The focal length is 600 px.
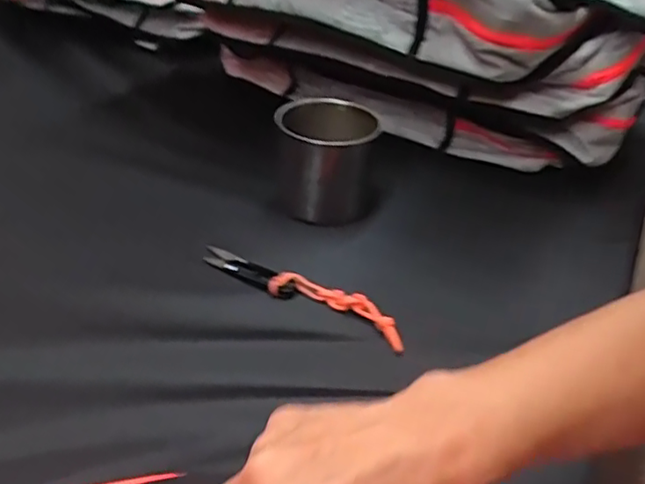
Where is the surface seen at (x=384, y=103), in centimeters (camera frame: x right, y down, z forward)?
(7.9, -17.8, 76.7)

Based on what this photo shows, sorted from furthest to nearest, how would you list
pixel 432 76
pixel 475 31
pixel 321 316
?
1. pixel 432 76
2. pixel 475 31
3. pixel 321 316

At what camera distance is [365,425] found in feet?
0.872

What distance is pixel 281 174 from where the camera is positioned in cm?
62.0

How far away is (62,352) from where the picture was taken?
44.1 cm

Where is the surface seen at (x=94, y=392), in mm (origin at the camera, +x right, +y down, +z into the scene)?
(-157, 103, 411)

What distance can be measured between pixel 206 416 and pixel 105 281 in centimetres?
16.3

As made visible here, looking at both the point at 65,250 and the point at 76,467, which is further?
the point at 65,250

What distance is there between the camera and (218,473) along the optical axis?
368mm

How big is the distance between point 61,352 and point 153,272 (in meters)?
0.097

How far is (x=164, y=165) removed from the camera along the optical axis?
65.0 centimetres

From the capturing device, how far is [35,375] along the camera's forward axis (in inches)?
16.68

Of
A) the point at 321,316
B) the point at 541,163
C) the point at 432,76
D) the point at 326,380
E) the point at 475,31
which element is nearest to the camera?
the point at 326,380

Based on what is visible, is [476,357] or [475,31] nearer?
[476,357]

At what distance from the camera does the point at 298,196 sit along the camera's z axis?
60.0cm

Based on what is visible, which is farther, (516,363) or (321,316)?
(321,316)

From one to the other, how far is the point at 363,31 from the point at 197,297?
1.084 ft

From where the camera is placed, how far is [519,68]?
1.828 ft

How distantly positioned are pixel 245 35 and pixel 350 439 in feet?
1.949

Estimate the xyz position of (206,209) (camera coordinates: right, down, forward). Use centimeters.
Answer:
(-11.3, -3.2, 58.1)

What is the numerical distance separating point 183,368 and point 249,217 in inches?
8.16

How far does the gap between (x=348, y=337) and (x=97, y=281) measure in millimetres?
212

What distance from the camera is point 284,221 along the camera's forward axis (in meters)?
0.598
